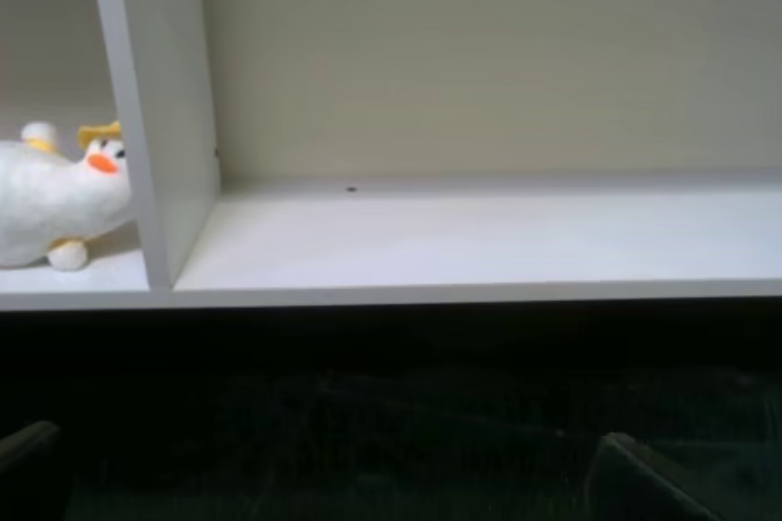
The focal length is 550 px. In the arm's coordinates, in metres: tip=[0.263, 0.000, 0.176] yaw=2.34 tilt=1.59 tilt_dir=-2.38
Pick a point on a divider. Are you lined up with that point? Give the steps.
Divider: at (159, 122)
Spot straight below the gripper: below the picture
Offset right in the picture ≈ -0.096 m
Offset up in the picture ≈ 0.228 m
Picture right, in the arm's axes = (cos(yaw), sin(yaw)) = (cos(2.34), sin(2.34)) = (-0.696, 0.718)
Picture up, in the arm's axes = (-sin(yaw), cos(yaw)) = (-0.718, -0.696)
Move = offset right × picture right + offset up × picture up = -0.096 × (-0.696, 0.718) + 0.228 × (-0.718, -0.696) = (-0.097, -0.228) m
New position = tip + move = (0.263, 0.000) + (-0.097, -0.228) = (0.166, -0.228) m
Length of the move = √((-0.097)² + (-0.228)²) = 0.248 m
Lined up (within 0.02 m)? 0.248 ≥ 0.02, so no
